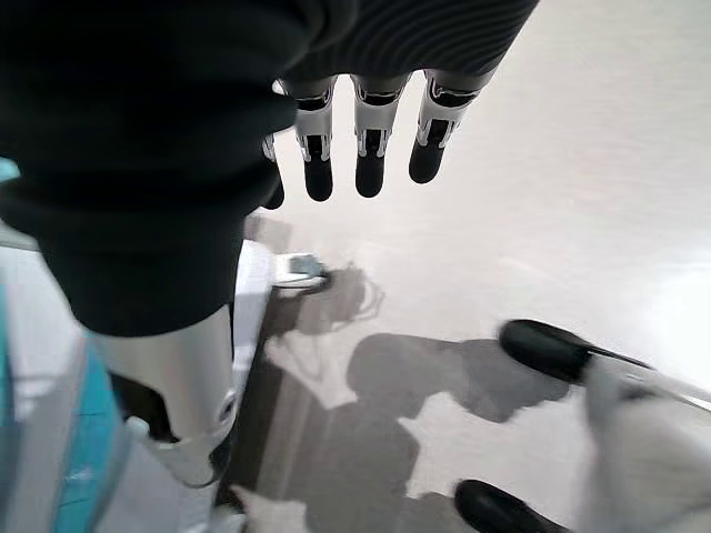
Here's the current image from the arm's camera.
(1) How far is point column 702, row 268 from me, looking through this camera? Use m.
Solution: 0.458 m
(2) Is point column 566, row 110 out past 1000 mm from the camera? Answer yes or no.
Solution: no
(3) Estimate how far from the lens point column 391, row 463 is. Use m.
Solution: 0.653 m
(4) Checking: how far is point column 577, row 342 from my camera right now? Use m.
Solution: 0.505 m
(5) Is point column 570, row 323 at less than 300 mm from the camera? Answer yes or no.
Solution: no
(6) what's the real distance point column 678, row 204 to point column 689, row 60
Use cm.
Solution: 22.0 cm
